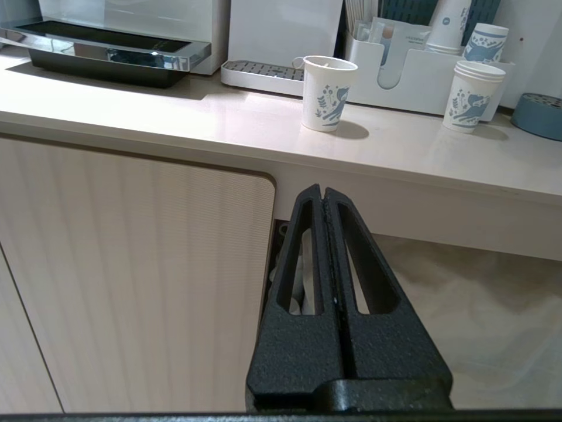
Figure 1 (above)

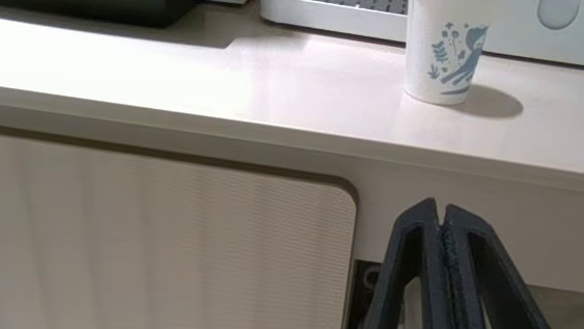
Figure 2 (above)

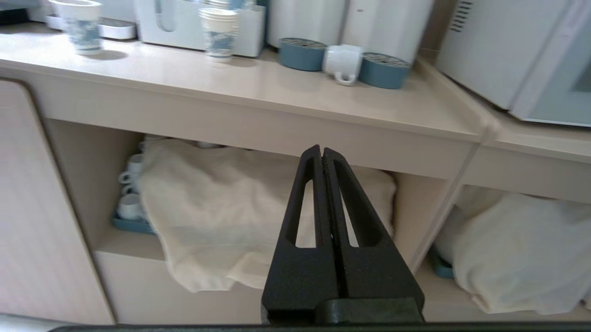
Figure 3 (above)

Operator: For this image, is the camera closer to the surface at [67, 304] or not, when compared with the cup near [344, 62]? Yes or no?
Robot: no
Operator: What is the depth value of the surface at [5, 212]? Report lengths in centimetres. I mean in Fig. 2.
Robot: It's about 54.2 cm away.
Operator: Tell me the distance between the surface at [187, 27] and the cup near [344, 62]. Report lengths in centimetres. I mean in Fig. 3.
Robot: It comes to 36.7 cm.
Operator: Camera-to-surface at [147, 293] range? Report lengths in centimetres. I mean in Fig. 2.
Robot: About 55.6 cm.
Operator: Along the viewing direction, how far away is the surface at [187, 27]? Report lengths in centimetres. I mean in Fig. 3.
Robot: The camera is 69.0 cm from the surface at [187, 27].
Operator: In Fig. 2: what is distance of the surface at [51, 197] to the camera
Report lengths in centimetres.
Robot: That's 52.8 cm.
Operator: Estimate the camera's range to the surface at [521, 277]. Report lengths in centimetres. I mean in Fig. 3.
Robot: Its depth is about 81.3 cm.
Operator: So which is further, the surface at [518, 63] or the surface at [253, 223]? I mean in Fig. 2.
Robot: The surface at [518, 63], it's more distant.
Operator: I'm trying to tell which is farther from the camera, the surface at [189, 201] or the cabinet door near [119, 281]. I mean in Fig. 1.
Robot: The cabinet door near [119, 281] is farther.
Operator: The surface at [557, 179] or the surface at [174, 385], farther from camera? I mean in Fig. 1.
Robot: The surface at [174, 385] is further.
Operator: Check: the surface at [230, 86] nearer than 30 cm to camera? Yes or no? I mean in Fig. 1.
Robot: no
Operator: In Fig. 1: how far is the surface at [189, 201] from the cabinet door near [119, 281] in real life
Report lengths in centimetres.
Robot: Roughly 20.3 cm.
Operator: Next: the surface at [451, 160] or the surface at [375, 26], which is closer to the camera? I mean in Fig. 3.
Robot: I'd say the surface at [451, 160].
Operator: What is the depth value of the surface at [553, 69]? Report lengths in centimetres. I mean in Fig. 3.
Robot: The surface at [553, 69] sits about 54.3 cm away.
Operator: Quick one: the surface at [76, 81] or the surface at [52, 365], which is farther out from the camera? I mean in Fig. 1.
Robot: I'd go with the surface at [52, 365].
